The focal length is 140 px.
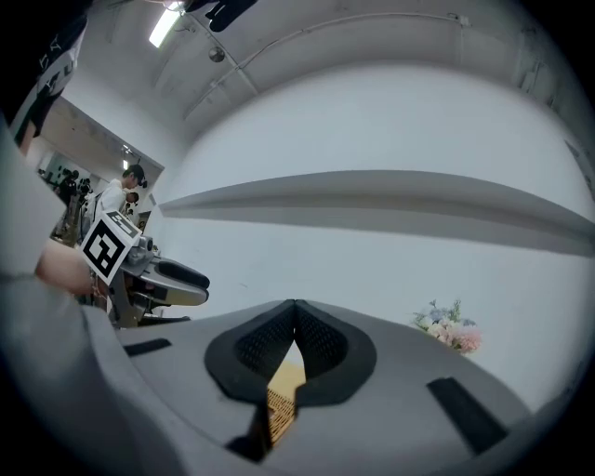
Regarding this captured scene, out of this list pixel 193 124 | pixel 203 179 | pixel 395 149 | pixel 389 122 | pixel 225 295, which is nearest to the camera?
pixel 395 149

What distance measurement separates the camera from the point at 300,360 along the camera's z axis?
1.453 feet

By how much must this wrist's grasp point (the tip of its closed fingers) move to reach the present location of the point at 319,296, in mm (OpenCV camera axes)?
(93, 185, 402)

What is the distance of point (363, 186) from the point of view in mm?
499

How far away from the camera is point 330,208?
1.994ft

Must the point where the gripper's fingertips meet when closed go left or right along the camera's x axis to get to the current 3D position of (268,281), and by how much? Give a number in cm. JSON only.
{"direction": "left", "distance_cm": 12.6}

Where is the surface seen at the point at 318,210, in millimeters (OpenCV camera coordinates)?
(98, -109, 630)

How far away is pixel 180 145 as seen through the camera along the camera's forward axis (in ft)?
6.22

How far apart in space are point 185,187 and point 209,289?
43.63 inches

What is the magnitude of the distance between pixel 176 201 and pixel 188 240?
23.62 inches

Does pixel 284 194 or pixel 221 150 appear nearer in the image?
pixel 284 194

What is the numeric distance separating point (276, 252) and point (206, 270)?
0.57m

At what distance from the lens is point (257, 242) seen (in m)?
0.72

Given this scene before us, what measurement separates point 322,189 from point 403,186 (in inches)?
12.86

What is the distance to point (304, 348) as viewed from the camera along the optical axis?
8.7cm

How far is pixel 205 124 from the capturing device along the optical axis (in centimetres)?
190.9

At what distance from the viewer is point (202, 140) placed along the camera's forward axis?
1.66 meters

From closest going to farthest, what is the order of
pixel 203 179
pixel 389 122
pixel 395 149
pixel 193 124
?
pixel 395 149
pixel 389 122
pixel 203 179
pixel 193 124

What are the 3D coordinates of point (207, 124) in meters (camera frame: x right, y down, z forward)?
(-1.626, -2.013, 1.907)

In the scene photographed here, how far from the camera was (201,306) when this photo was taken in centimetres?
76.0

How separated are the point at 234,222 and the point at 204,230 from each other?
364 millimetres

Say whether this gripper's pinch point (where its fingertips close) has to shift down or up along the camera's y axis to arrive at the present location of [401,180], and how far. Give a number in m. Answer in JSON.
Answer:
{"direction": "up", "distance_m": 0.238}

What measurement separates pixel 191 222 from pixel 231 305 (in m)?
0.99

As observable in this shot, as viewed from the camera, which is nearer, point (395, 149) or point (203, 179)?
point (395, 149)

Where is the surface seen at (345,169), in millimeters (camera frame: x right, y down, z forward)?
(167, -224, 446)

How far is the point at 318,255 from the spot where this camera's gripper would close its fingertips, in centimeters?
46.8

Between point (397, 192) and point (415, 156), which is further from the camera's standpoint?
point (397, 192)
